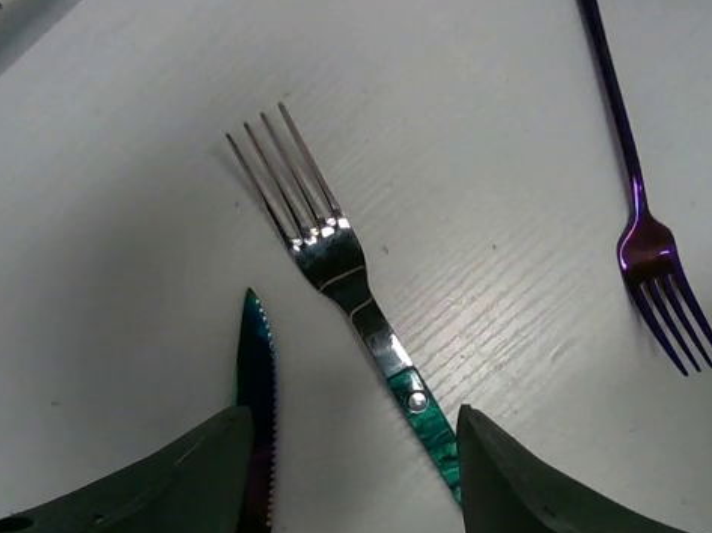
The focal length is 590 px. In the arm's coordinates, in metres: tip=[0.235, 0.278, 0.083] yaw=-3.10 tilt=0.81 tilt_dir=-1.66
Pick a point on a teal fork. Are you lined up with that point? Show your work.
Teal fork: at (346, 294)
Where the gripper would land, going straight down: (334, 384)
Offset right in the image ≈ 0.004 m
Offset up in the image ≈ 0.033 m
Image right, in the arm's axes = (cos(yaw), sin(yaw)) = (cos(-3.10), sin(-3.10)) = (-0.999, -0.042)
Image up, in the arm's axes = (-sin(yaw), cos(yaw)) = (0.042, -0.999)
Move = offset right × image right + offset up × image up = 0.004 × (-0.999, -0.042) + 0.033 × (0.042, -0.999) = (-0.003, -0.033) m
Goal = tip + move = (0.235, 0.278) + (-0.003, -0.033) = (0.232, 0.245) m
Distance to move = √((-0.003)² + (-0.033)²) = 0.033 m
Lined up (within 0.02 m)? 0.033 ≥ 0.02, so no
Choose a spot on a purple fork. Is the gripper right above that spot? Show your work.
Purple fork: at (632, 181)
Where the gripper would land, going straight down: (334, 384)
Offset right in the image ≈ 0.112 m
Offset up in the image ≈ 0.076 m
Image right, in the arm's axes = (cos(yaw), sin(yaw)) = (cos(-3.10), sin(-3.10)) = (-0.999, -0.042)
Image up, in the arm's axes = (-sin(yaw), cos(yaw)) = (0.042, -0.999)
Move = offset right × image right + offset up × image up = 0.112 × (-0.999, -0.042) + 0.076 × (0.042, -0.999) = (-0.109, -0.081) m
Goal = tip + move = (0.235, 0.278) + (-0.109, -0.081) = (0.126, 0.197) m
Distance to move = √((-0.109)² + (-0.081)²) = 0.136 m
Lined up (within 0.02 m)? 0.136 ≥ 0.02, so no
